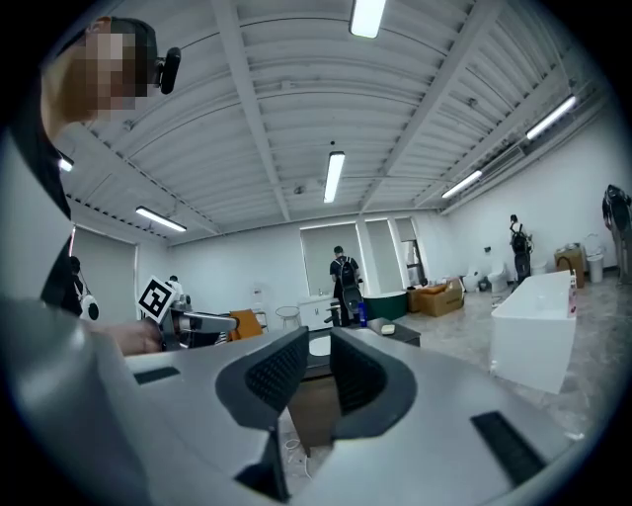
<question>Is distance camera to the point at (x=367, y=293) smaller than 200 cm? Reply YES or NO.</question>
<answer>NO.</answer>
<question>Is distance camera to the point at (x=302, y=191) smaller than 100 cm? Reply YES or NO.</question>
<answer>NO.</answer>
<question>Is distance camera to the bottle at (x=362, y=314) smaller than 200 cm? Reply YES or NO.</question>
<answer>YES.</answer>
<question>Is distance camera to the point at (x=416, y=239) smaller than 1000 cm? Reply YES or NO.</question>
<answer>YES.</answer>
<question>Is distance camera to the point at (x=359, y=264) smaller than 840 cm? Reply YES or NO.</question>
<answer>YES.</answer>
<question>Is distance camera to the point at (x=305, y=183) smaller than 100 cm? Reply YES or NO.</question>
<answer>NO.</answer>
